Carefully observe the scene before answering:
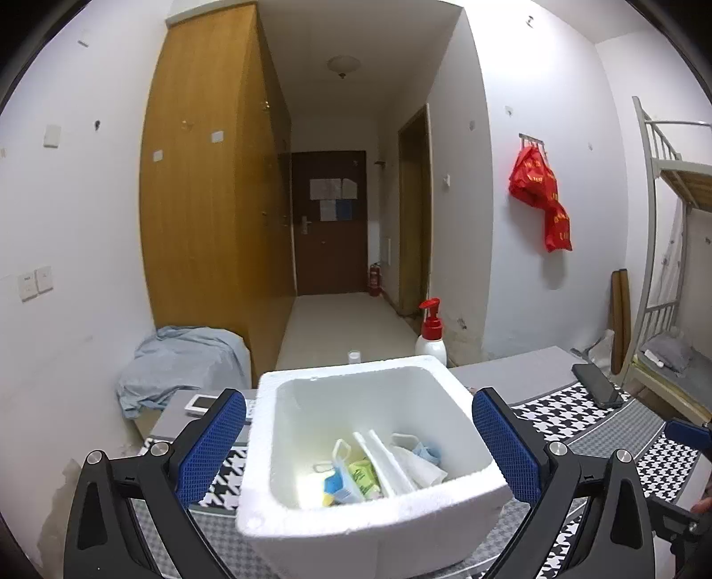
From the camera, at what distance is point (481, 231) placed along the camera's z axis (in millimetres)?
1352

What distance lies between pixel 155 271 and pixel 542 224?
2.163 metres

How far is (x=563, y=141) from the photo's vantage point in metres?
1.111

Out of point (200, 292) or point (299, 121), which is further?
point (299, 121)

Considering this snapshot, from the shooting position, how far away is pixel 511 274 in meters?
1.328

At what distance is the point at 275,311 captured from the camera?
7.344ft

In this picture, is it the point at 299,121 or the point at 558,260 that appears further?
the point at 299,121

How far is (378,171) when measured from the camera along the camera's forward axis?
3.477 meters

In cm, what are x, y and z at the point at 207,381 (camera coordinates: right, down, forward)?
(-59.9, 28.3, 94.8)

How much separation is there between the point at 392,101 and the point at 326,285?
2.652m

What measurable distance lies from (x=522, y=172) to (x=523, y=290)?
2.175 feet

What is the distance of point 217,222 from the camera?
45.41 inches

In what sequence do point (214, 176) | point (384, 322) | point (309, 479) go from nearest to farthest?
point (309, 479) < point (214, 176) < point (384, 322)

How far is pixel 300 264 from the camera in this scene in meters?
3.780

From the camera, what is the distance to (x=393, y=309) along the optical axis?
129.09 inches

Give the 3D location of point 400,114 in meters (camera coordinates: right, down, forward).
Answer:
(0.445, -2.044, 2.315)

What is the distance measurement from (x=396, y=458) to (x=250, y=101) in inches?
69.13

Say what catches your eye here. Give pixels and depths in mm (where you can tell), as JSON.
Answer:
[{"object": "blue face mask", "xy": [427, 450], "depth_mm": 248}, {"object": "white foam box", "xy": [374, 508], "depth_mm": 117}, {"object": "green pack", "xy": [363, 475], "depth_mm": 222}, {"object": "blue cloth", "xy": [178, 361], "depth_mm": 1025}, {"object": "blue-and-yellow pack", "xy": [334, 488]}]
